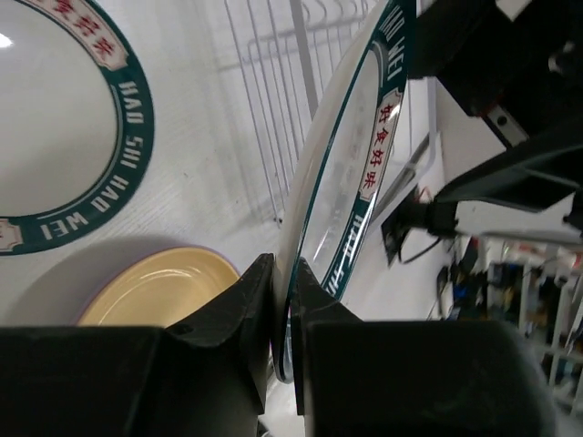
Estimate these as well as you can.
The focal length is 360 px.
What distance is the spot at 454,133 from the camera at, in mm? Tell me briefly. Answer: Its depth is about 906 mm.
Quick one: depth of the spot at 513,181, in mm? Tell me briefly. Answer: I'd say 173 mm.
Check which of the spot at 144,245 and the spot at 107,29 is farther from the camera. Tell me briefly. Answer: Farther: the spot at 144,245
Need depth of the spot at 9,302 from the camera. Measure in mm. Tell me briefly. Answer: Approximately 239 mm.
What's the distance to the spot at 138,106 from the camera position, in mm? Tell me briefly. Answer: The depth is 274 mm.
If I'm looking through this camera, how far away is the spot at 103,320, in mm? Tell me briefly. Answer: Maybe 283 mm.
